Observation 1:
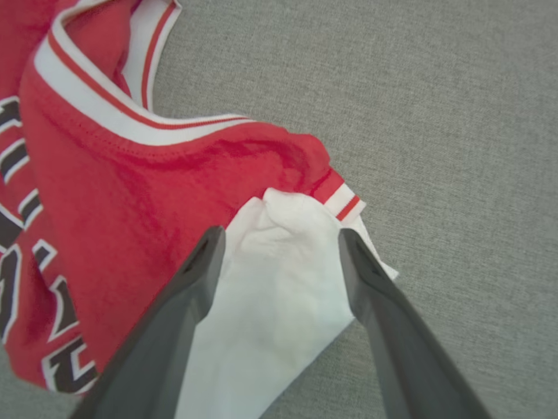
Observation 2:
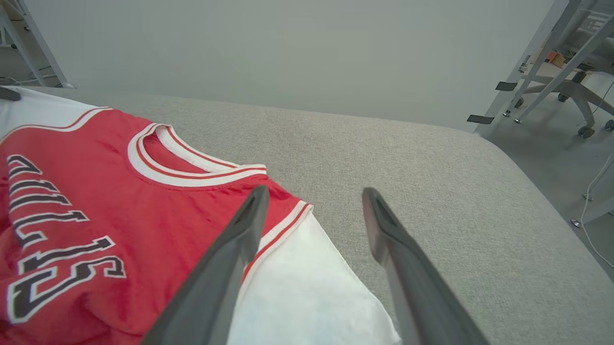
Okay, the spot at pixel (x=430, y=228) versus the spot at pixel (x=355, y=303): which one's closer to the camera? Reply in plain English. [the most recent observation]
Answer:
Comparing how far the spot at pixel (x=430, y=228) and the spot at pixel (x=355, y=303) are from the camera, the nearer is the spot at pixel (x=355, y=303).
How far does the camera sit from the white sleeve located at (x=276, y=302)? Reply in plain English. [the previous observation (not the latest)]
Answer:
The distance between the lens and the white sleeve located at (x=276, y=302) is 4.9 in.
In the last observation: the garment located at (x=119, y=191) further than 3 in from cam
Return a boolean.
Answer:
True
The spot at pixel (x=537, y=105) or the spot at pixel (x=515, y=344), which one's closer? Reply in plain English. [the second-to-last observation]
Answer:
Of the spot at pixel (x=515, y=344) and the spot at pixel (x=537, y=105), the shallower in depth is the spot at pixel (x=515, y=344).
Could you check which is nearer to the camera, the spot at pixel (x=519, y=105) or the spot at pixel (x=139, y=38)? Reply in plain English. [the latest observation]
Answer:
In the comparison between the spot at pixel (x=519, y=105) and the spot at pixel (x=139, y=38), the closer to the camera is the spot at pixel (x=139, y=38).
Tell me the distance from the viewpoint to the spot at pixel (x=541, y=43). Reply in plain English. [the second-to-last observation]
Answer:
The camera is separated from the spot at pixel (x=541, y=43) by 7.1 in.
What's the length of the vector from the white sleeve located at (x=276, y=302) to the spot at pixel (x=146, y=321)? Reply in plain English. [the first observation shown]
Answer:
Measured point to point, the white sleeve located at (x=276, y=302) and the spot at pixel (x=146, y=321) are 2.6 in apart.
